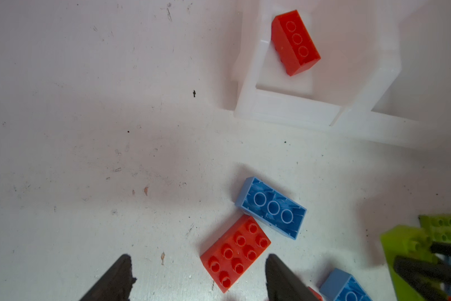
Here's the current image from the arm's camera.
Moving the blue brick @ (260, 200) over to the green brick @ (406, 241) requires a horizontal shift in the frame to the right.
In this photo, the way the red lego @ (290, 36) must go, left or right, to reach the green brick @ (406, 241) is right.
The green brick @ (406, 241) is the target; the vertical direction the red lego @ (290, 36) needs to travel in the image is down.
Vertical direction of the blue brick @ (260, 200) from the red lego @ (290, 36) in the frame: down
